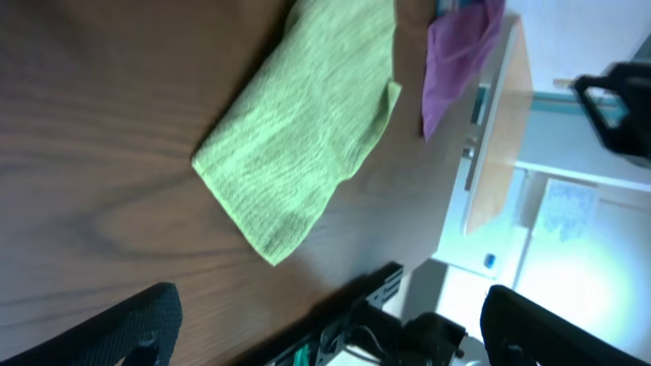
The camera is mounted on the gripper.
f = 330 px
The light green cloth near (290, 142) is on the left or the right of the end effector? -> Left.
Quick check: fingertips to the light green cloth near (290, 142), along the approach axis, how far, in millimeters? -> 218 mm.
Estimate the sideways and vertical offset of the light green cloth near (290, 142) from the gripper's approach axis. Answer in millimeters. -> Left: 34 mm, down: 28 mm.
